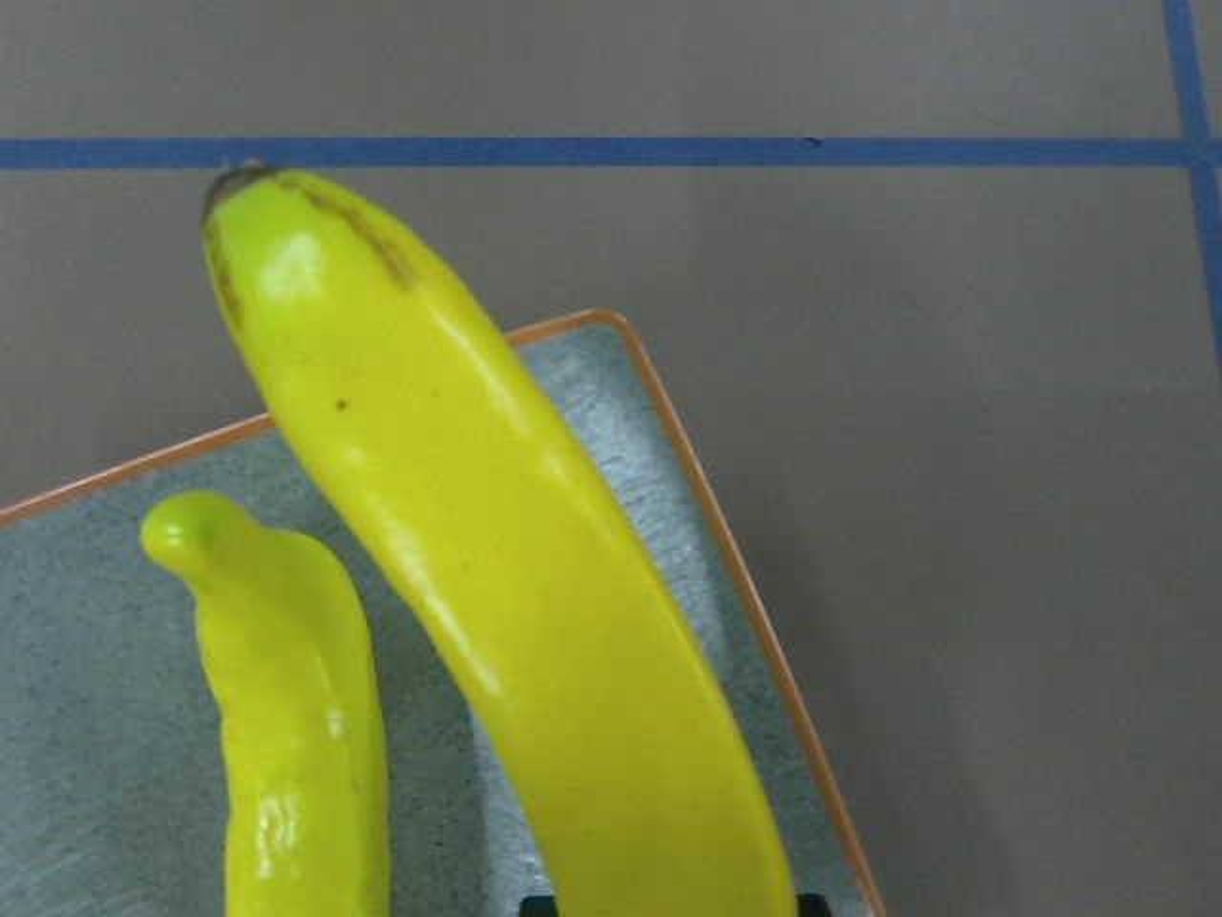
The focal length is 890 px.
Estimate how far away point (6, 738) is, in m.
0.20
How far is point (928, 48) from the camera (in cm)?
30.2
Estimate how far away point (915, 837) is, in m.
0.27
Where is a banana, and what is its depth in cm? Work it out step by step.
Location: (413, 415)
Edges: (408, 604), (608, 487)
Apparent span = √((608 - 408)² + (604 - 487)²) = 232 px
Actual span ≈ 3.5 cm
Distance from the camera = focal length · actual span / apparent span = 890 · 3.5 / 232 = 13.4 cm
